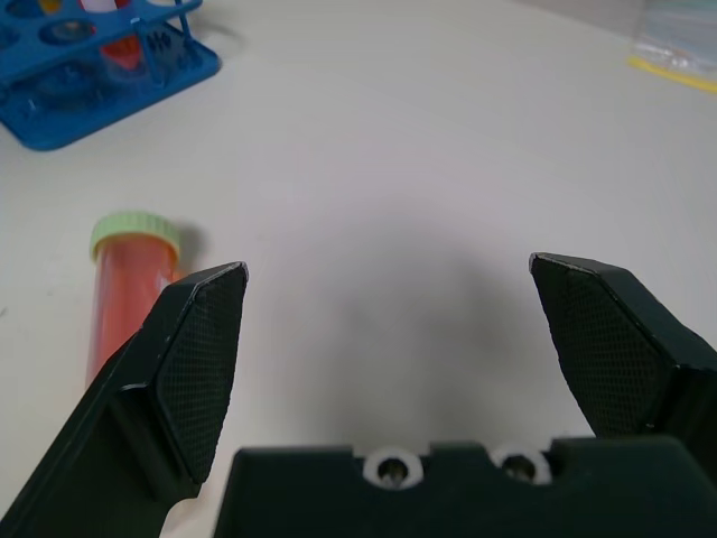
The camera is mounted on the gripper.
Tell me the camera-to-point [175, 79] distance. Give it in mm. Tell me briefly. I'd say 282mm.
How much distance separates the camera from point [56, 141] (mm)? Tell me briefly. I'd say 248mm.
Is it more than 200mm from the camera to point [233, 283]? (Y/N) N
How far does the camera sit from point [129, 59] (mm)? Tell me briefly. Estimated at 269mm.
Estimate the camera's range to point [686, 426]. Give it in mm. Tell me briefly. 61mm.
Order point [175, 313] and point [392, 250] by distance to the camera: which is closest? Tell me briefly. Point [175, 313], it seems.
